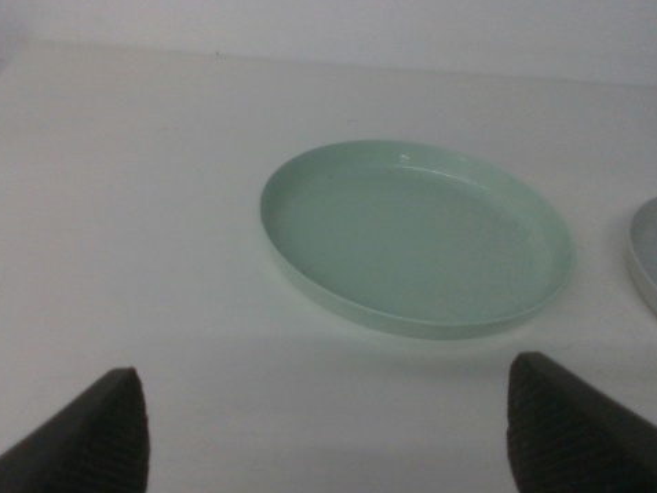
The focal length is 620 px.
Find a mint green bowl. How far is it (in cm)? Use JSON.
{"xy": [419, 243], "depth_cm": 37.6}
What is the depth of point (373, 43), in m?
0.594
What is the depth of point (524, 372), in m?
0.109
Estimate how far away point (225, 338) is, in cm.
30.5
